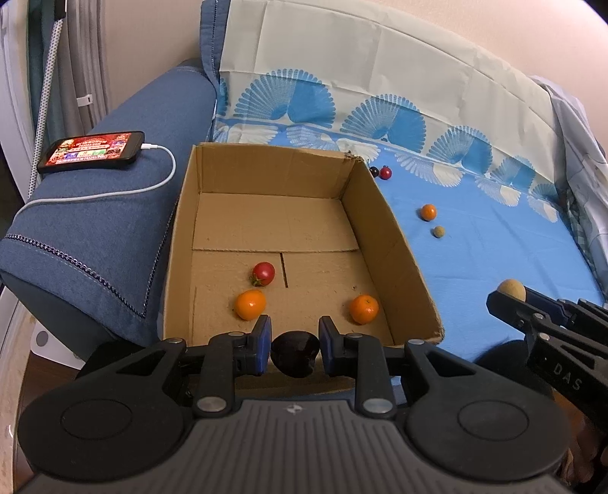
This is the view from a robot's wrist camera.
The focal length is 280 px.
Comparing how far the spot at pixel (485, 173) and the spot at pixel (320, 181) are from the camera, the farther is the spot at pixel (485, 173).
distance from the spot at pixel (241, 149) to the spot at pixel (315, 75) is roughly 39.8 centimetres
From the look of it, the spot at pixel (467, 257) is 55.0 centimetres from the camera.
A string stretched from the spot at pixel (87, 272) to the spot at pixel (233, 123) would measure 61.4 centimetres.
The estimated distance from the spot at pixel (320, 181) to the spot at pixel (485, 173) is 74.0 centimetres.
Looking through the camera, the spot at pixel (233, 123) is about 70.6 centimetres away.
The nearer to the camera, of the spot at pixel (87, 272) and the spot at pixel (315, 75), is the spot at pixel (87, 272).
